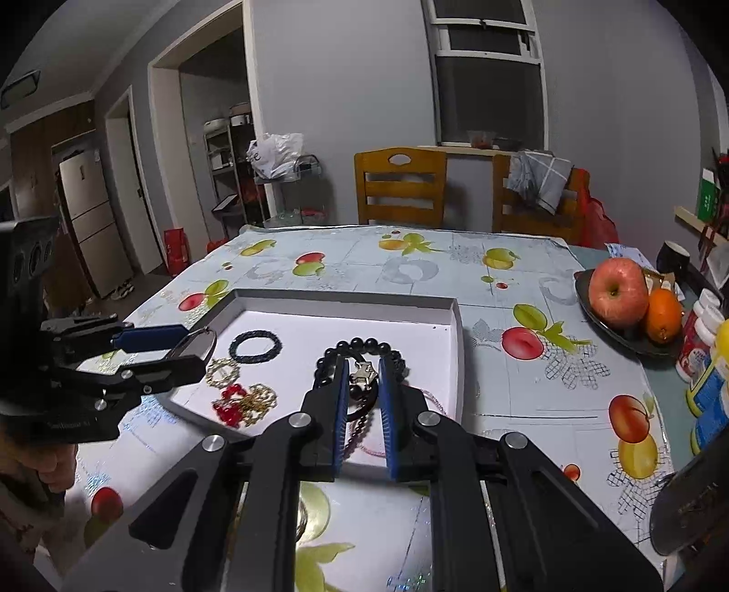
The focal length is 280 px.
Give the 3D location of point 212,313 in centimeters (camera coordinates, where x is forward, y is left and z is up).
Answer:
(32.7, 19.3, -1.9)

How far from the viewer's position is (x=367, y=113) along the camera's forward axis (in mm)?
1085

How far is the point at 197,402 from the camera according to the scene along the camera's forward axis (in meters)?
0.238

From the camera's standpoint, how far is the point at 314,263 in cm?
48.6

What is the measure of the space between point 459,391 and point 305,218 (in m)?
1.196

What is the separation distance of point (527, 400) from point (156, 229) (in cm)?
294.0

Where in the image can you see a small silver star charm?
[363, 375]

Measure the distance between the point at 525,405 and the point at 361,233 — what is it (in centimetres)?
47.0

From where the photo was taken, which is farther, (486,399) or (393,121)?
(393,121)

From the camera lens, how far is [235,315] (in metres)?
0.364

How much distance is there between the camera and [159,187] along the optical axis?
1785 mm

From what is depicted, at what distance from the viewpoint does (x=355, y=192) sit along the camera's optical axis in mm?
1338

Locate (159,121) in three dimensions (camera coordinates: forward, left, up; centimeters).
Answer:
(147.0, 163.1, 143.2)

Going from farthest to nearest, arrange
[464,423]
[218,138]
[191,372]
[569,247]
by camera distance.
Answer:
1. [218,138]
2. [569,247]
3. [464,423]
4. [191,372]

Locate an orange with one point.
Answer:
[663,315]

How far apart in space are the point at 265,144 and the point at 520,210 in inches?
44.75

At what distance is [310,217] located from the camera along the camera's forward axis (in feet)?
4.164

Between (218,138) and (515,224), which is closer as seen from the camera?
(515,224)

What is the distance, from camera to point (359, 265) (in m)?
0.467

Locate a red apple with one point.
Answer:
(618, 293)
